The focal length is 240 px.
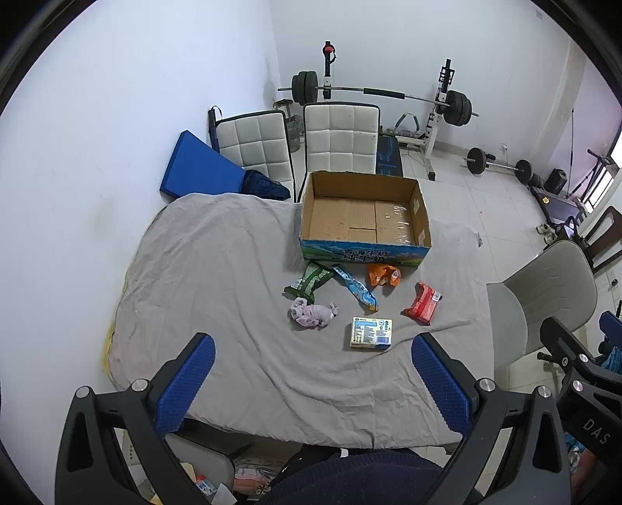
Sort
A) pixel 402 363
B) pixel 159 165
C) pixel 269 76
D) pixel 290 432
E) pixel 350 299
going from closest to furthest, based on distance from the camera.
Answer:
1. pixel 290 432
2. pixel 402 363
3. pixel 350 299
4. pixel 159 165
5. pixel 269 76

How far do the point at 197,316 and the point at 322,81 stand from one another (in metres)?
1.958

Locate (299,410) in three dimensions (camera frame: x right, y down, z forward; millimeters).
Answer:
(-26, 295, 416)

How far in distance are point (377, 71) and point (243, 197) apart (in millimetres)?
1757

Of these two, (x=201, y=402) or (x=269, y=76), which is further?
(x=269, y=76)

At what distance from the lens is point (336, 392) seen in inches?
17.18

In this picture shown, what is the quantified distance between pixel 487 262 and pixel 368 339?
1.456 metres

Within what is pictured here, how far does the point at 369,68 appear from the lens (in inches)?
57.28

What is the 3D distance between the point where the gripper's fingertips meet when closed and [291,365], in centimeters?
38.6

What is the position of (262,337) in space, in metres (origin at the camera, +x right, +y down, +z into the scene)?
(-0.112, 0.163, 0.505)

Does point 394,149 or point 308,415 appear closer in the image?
point 308,415

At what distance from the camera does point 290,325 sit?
1.709 feet

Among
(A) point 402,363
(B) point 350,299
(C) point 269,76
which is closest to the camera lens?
(A) point 402,363

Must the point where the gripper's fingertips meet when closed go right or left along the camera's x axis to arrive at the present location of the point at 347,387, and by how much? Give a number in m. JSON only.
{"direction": "right", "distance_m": 0.071}

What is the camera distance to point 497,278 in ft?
4.299

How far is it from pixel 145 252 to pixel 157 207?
0.201 m

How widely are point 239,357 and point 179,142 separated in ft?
2.626

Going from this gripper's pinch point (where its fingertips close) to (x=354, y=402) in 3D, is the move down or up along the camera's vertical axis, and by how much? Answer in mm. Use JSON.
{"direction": "down", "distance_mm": 246}

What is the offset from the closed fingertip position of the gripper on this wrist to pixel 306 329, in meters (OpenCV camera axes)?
(-0.015, 0.110, 0.384)

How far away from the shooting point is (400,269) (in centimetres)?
58.7

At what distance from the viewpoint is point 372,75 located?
1511mm

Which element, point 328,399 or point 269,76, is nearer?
point 328,399

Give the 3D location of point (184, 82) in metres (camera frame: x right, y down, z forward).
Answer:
(-0.521, -0.736, 0.651)

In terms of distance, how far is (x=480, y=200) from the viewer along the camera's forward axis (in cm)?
170.5

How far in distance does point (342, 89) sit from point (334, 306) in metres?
1.746

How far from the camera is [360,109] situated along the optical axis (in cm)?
95.6

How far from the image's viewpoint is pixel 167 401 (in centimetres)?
6.7
